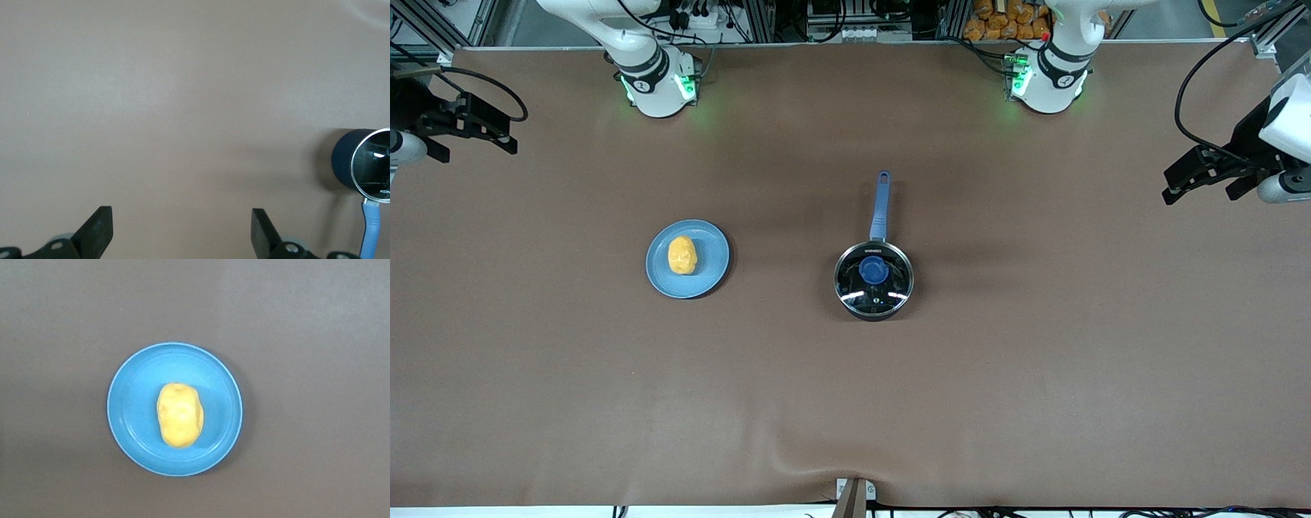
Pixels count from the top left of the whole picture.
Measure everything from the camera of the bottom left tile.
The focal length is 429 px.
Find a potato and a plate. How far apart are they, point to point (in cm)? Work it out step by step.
Potato: at (180, 415), depth ≈ 59.0 cm
Plate: at (131, 404), depth ≈ 63.7 cm
Difference in the image plane ≈ 8.4 cm
Depth difference = 63.7 - 59.0 = 4.7 cm
Total distance = √(difference in the image plane² + depth difference²) = √(8.4² + 4.7²) = 9.6 cm
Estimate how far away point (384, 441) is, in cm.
64.1
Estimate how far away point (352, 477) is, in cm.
65.5
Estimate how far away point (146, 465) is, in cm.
64.9
